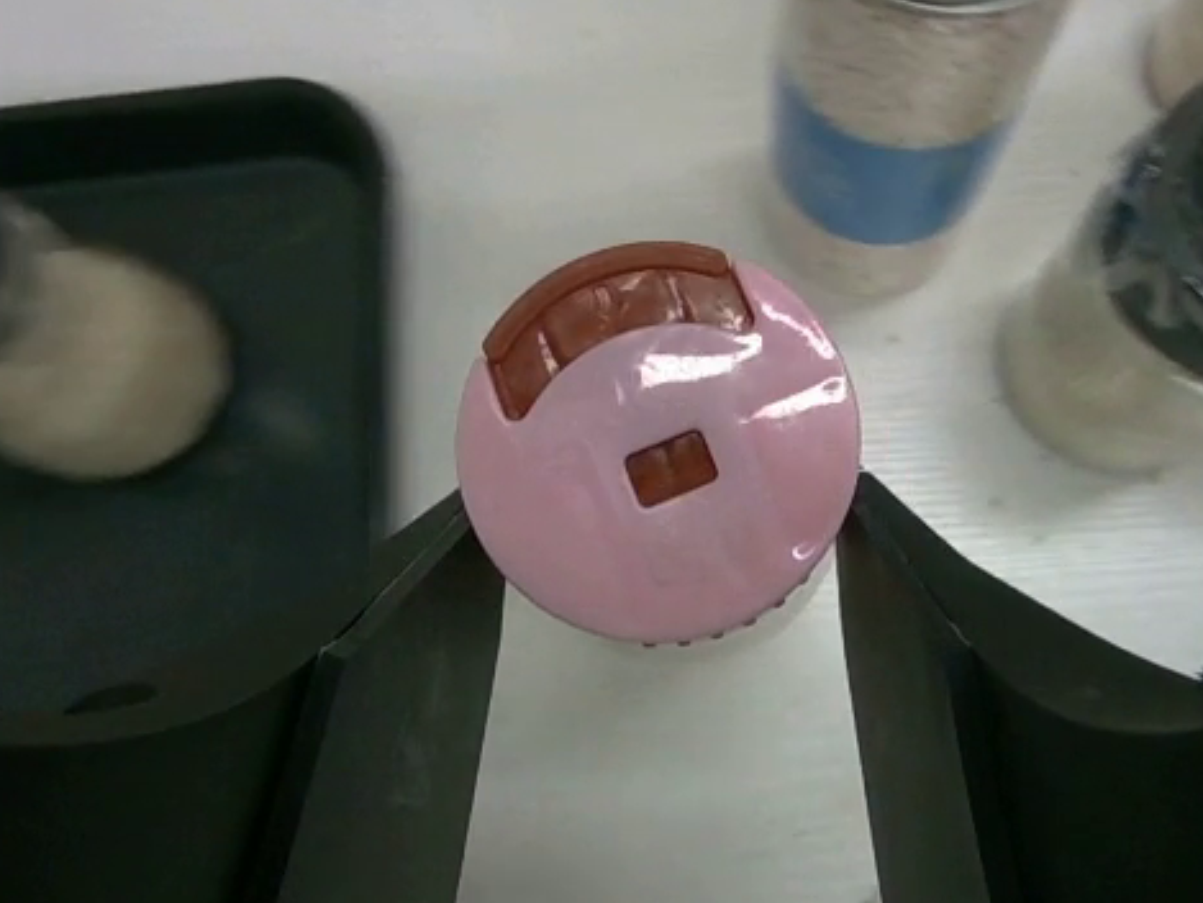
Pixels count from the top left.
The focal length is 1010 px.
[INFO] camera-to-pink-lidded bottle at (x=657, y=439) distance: 4.6 inches
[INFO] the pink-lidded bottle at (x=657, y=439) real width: 1.9 inches
